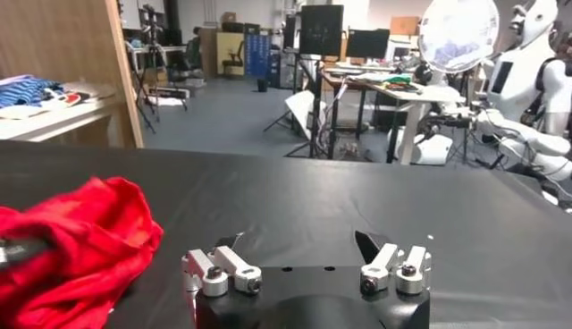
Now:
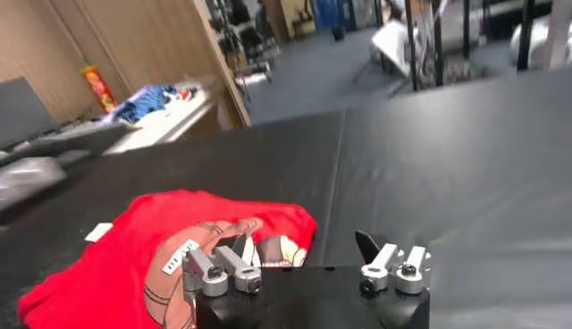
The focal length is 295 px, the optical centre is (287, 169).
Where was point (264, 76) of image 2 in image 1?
[180, 102]
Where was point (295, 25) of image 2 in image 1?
[225, 65]
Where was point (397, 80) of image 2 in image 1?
[300, 141]
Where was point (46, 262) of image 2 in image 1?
out of view
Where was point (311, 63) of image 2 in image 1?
[230, 104]
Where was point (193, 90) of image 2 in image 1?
[84, 96]
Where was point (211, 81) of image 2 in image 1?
[110, 92]
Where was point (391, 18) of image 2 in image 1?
[306, 88]
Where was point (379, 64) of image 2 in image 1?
[289, 123]
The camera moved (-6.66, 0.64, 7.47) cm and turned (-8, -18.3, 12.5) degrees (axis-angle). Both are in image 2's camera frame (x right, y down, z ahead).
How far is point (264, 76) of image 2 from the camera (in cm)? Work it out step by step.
Match in image 1: (180, 102)
Lens distortion: small
Without the rotation = (180, 102) rotated by (8, 18.3, -12.5) degrees = (260, 78)
Shift in x = 260 - 264 = -4 px, too small to triangulate
Depth: about 461.5 cm
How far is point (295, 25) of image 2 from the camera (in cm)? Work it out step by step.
Match in image 1: (225, 65)
Lens distortion: small
Without the rotation = (225, 65) rotated by (8, 18.3, -12.5) degrees = (293, 26)
Shift in x = 293 - 295 = -2 px, too small to triangulate
Depth: about 712.5 cm
